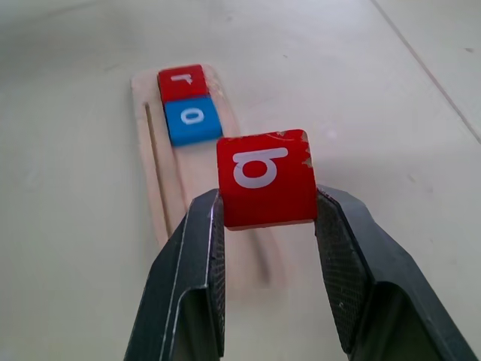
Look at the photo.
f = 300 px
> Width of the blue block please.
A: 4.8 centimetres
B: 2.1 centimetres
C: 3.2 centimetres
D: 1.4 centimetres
C
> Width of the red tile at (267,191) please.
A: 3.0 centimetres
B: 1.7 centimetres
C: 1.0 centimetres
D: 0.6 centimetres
A
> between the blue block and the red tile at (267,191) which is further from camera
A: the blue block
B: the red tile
A
